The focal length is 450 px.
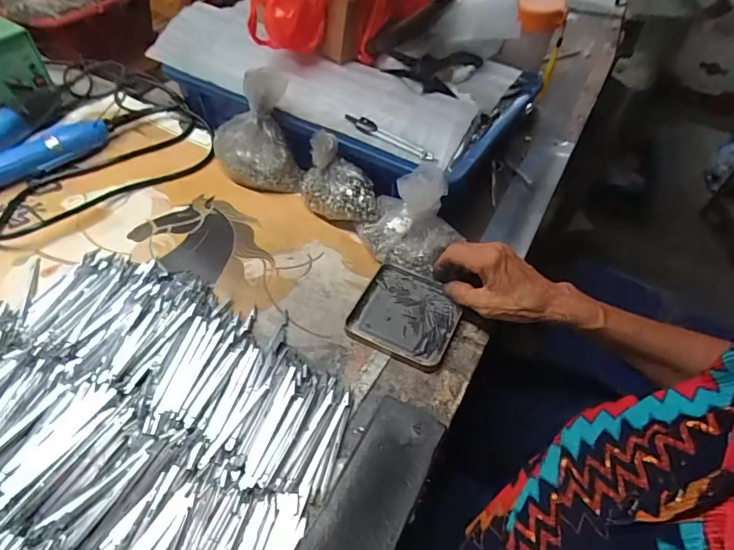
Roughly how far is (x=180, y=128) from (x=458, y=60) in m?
0.40

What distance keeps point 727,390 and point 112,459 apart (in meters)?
0.42

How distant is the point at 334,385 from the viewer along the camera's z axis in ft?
1.26

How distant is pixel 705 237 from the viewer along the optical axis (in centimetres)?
148.4

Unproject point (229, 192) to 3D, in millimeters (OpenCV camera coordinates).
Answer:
(-171, -101, 556)

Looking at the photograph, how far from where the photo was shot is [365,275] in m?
0.47

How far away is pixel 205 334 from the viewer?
39.8 centimetres

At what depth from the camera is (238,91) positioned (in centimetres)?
57.2

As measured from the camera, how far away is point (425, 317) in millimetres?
445

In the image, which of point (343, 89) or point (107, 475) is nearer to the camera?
point (107, 475)

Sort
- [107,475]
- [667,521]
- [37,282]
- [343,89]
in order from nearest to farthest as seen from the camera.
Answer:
1. [667,521]
2. [107,475]
3. [37,282]
4. [343,89]

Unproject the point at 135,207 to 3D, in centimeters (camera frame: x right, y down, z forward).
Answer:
(-28.0, -8.0, 53.9)

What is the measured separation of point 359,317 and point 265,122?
0.866 ft

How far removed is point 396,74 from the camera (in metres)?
0.51

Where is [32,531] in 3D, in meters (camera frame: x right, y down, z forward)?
(-0.215, 0.165, 0.274)

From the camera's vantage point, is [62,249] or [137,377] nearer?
[137,377]

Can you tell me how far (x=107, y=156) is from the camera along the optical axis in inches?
24.19

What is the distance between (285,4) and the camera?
1.741ft

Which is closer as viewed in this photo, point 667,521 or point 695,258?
point 667,521

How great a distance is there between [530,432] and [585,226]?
4.173 feet

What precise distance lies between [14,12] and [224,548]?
1.11 m

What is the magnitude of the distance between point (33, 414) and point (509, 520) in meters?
0.37

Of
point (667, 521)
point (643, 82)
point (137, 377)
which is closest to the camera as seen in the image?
point (667, 521)
